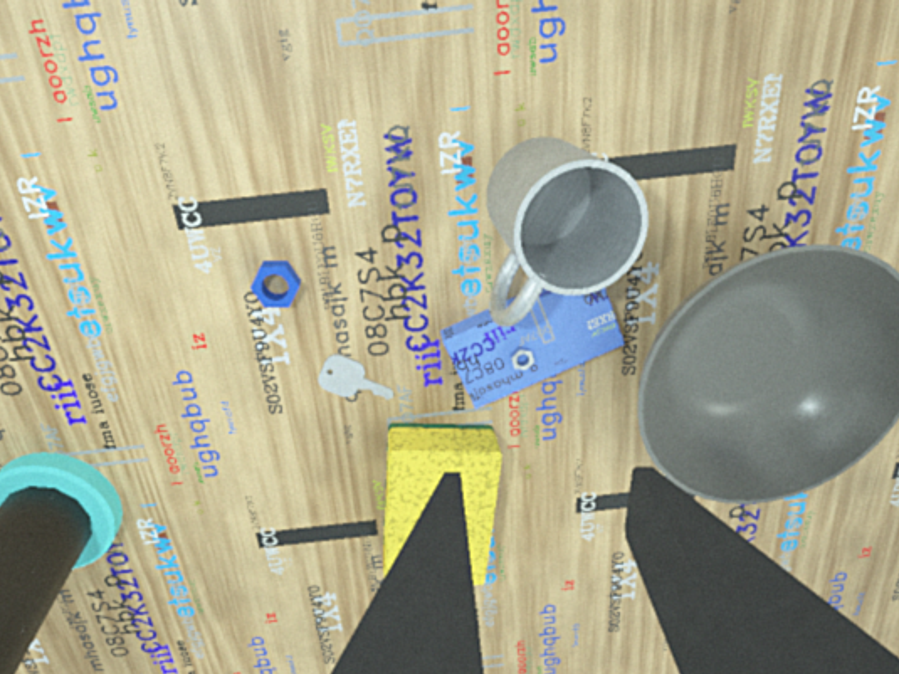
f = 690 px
> Am I, at my fingertips, closer than 0.2m to the sponge at (424,468)?
A) Yes
B) No
B) No
> In the gripper's frame of reference, is the point at (647,36) up or down from the jaws' axis, and how much?
A) down 0.068m
B) up 0.068m
B) up 0.068m
> Where does the nut at (269,296) sit laterally compared with the fingertips?
A) left 0.110m
B) right 0.110m
A) left 0.110m
> Does the end effector need a leftward or rightward shift to align with the mug at (562,222)?
A) left
B) right
B) right
> Work out how far the bowl at (780,373) is from the camera's viewpoint.
A) 0.472m
B) 0.104m
C) 0.222m
A) 0.472m
> Along the gripper's pointing direction, how far is the fingertip plane from the mug at (562,222)?
A) 0.329m
B) 0.115m
C) 0.068m
D) 0.194m
A) 0.329m
